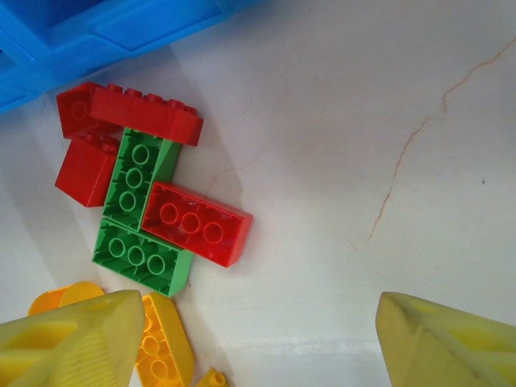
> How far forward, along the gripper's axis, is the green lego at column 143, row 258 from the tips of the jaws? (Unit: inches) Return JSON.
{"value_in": 3.6}
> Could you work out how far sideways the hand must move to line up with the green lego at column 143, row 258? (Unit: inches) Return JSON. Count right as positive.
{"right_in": -2.9}
